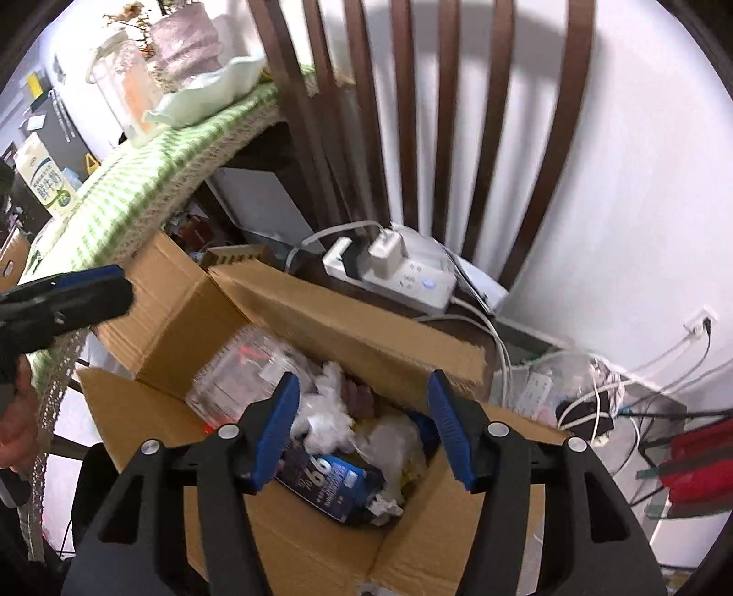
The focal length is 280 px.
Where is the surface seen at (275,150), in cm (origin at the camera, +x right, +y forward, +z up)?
(-16.3, 44.4, 28.1)

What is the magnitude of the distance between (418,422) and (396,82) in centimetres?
38.8

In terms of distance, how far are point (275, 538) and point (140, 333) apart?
0.248m

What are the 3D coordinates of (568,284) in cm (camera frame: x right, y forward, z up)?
(44.8, 50.3, 4.5)

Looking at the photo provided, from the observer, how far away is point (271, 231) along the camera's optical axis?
101.5 cm

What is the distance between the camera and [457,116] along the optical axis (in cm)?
24.7

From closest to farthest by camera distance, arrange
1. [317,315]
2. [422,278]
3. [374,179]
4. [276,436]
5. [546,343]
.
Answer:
[276,436] → [317,315] → [374,179] → [422,278] → [546,343]

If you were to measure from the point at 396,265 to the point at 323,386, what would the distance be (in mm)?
235

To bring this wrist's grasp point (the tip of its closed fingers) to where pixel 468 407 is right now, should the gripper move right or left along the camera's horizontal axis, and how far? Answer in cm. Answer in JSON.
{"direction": "right", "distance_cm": 3.4}

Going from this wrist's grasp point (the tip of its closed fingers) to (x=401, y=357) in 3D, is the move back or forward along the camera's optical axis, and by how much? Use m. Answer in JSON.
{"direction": "forward", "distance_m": 0.086}

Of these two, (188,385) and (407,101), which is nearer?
(407,101)

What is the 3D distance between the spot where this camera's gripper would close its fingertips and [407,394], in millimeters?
151

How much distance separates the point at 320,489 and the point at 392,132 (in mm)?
420

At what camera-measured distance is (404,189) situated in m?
0.365

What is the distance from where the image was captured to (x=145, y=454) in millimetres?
55

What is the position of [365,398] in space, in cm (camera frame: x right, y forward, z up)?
(0.1, 30.4, -10.5)

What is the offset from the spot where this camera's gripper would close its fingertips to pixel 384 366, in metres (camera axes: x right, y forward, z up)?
(0.016, 0.110, -0.017)

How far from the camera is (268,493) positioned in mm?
217

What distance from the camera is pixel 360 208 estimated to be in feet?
1.448

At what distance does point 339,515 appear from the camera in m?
0.225

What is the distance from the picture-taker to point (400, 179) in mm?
360

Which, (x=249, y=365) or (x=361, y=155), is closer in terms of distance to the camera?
(x=249, y=365)

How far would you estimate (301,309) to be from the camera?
0.250 m

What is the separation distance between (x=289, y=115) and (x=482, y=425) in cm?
42.4

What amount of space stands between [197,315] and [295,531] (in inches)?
10.01

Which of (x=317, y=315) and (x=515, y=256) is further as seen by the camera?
(x=515, y=256)

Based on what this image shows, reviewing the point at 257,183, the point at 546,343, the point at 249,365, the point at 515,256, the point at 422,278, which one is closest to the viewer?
the point at 249,365
